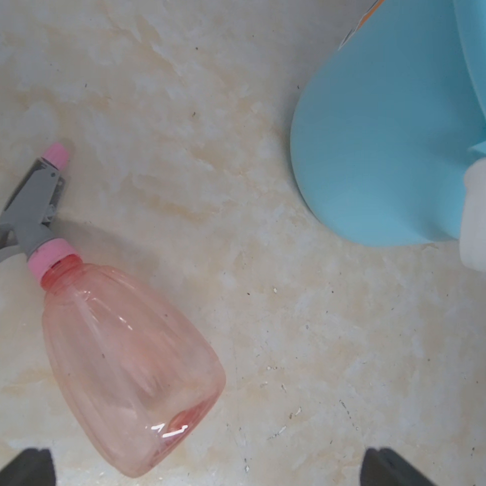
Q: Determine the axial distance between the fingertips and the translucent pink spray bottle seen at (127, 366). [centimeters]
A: Looks like 7.4 cm.
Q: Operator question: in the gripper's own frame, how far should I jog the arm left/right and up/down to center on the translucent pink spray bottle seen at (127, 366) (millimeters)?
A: It's 37 mm left and 37 mm down in the gripper's frame.
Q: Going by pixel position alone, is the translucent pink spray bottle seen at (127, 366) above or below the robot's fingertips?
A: The translucent pink spray bottle seen at (127, 366) appears above the robot's fingertips in the image.
